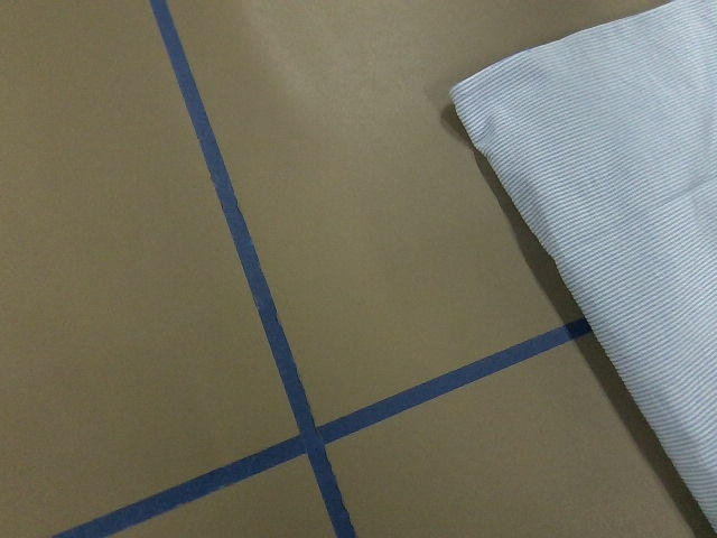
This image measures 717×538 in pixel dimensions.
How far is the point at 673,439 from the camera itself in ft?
0.961

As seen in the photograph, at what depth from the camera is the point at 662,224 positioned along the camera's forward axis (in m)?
0.340

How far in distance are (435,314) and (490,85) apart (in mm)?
160

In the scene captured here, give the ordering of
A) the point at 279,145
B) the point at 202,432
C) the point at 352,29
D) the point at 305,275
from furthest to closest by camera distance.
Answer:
the point at 352,29
the point at 279,145
the point at 305,275
the point at 202,432

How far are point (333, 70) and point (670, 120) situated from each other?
0.802ft

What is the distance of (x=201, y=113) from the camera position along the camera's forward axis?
1.054 ft

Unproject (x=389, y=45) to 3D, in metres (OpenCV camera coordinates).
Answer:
(0.021, -0.156, 0.359)

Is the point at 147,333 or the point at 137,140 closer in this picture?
the point at 147,333

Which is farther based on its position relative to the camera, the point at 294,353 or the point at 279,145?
the point at 279,145

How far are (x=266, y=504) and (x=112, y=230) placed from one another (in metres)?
0.170

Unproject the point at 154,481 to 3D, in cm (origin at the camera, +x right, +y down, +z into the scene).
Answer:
(-10.2, 10.4, 25.9)

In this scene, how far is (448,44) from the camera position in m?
0.367

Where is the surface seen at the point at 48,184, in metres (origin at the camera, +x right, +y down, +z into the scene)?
(-0.175, -0.049, 0.293)

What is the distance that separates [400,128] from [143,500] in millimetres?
259

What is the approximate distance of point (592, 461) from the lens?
29.7 cm

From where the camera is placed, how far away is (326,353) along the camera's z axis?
0.290 meters

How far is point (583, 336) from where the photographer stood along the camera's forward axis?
1.044ft

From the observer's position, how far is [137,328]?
279 millimetres

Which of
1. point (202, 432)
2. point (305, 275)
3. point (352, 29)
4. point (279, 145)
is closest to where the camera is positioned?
point (202, 432)

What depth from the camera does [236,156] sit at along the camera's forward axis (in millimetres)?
316

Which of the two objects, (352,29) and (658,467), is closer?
(658,467)

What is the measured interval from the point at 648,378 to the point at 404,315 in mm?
143

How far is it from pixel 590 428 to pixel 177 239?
10.30 inches
